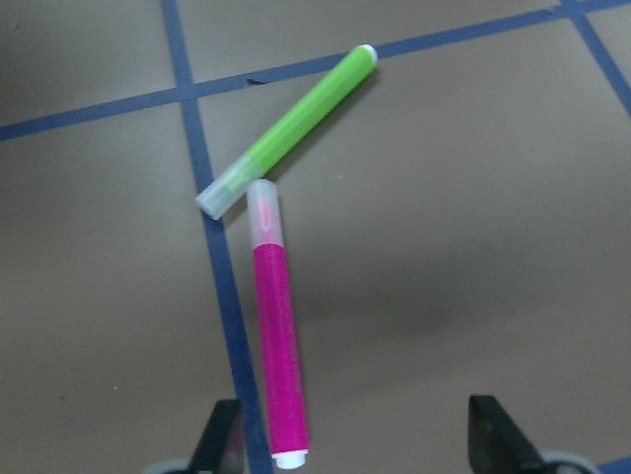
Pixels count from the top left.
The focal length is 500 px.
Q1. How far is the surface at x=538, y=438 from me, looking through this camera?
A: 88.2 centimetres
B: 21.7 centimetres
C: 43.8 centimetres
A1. B

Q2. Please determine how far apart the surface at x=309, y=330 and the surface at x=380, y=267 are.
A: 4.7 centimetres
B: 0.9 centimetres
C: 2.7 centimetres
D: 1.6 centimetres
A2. A

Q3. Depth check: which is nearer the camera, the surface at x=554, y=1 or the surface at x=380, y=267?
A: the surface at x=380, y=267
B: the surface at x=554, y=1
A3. A

